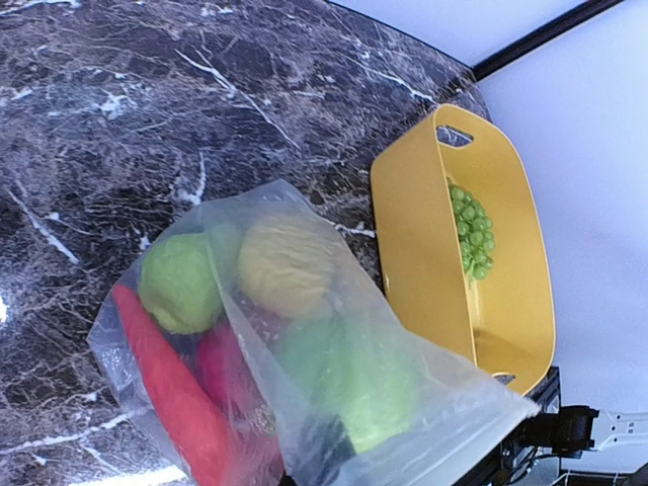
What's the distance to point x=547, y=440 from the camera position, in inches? Approx. 16.5 in.
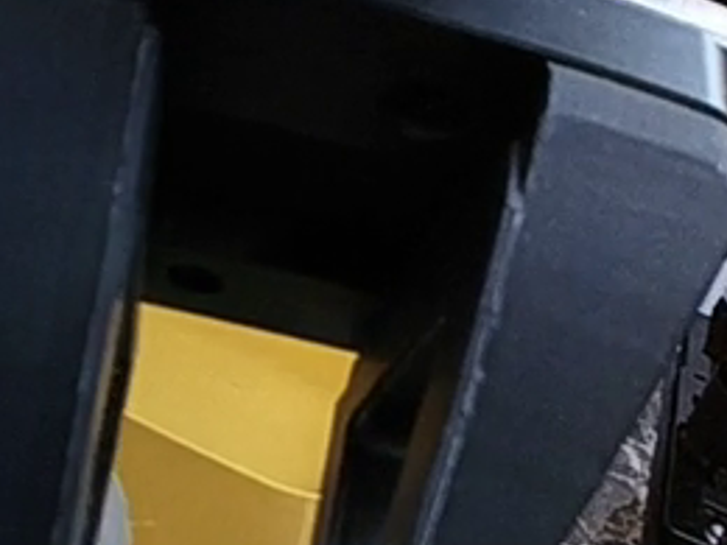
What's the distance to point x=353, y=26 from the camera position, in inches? Approx. 3.0 in.
